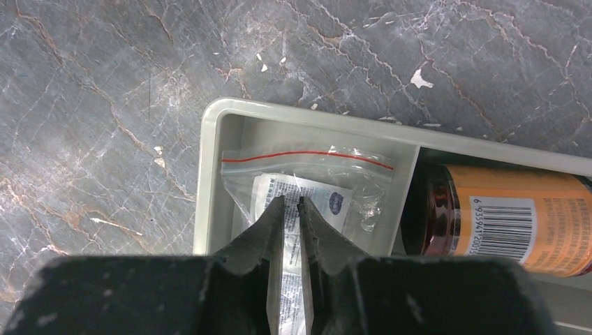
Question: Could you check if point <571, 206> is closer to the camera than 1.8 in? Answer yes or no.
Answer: no

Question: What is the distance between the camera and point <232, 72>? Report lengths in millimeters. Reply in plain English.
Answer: Measured from the camera, point <232, 72> is 152 mm away.

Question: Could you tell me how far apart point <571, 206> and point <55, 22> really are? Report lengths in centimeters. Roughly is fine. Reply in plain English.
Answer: From point <571, 206> to point <55, 22> it is 25 cm.

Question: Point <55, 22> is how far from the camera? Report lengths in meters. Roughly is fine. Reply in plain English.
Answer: Point <55, 22> is at a depth of 0.16 m.

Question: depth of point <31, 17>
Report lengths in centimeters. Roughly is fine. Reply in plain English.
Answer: The distance between the lens and point <31, 17> is 16 cm.

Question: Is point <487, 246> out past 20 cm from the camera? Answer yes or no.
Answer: no

